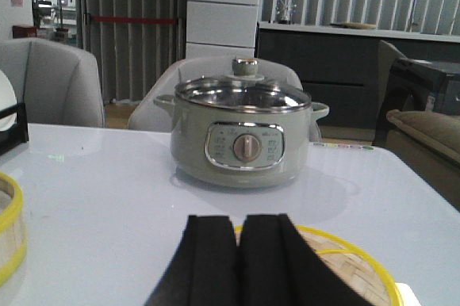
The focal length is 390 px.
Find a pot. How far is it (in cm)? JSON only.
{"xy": [240, 131], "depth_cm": 58.3}
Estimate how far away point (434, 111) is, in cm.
177.3
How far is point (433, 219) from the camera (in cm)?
60.0
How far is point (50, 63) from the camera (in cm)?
102.2
